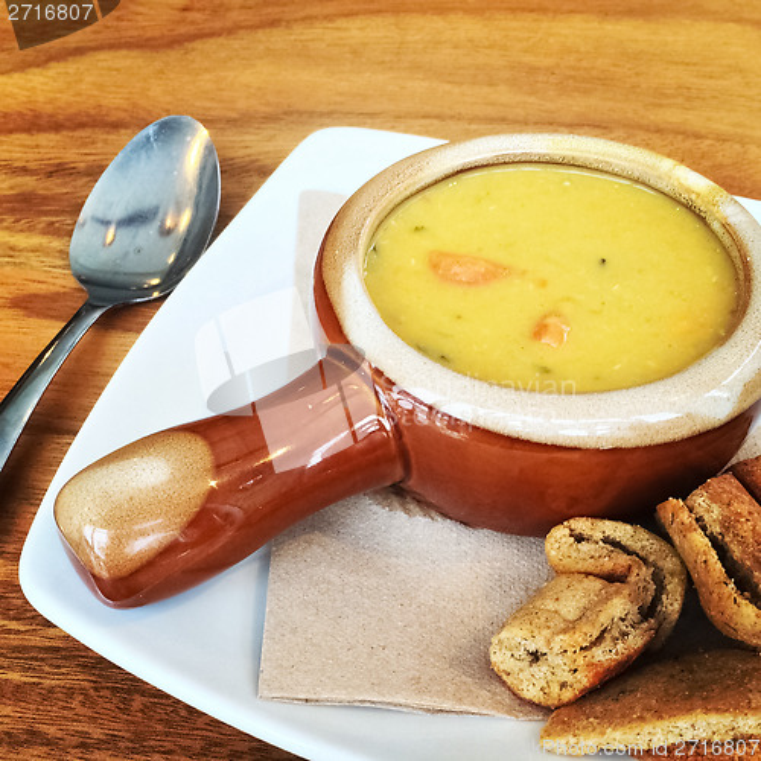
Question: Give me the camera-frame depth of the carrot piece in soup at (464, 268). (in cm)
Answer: 42.4 cm

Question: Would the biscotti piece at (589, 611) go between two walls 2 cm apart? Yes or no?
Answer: no

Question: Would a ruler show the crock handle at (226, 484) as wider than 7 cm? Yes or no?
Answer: no

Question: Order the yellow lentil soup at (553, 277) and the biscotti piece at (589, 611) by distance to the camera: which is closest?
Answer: the biscotti piece

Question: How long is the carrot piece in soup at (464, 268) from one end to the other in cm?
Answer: 2.3 cm

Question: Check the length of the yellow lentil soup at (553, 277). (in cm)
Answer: 10.6 cm

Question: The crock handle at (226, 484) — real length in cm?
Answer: 8.8 cm

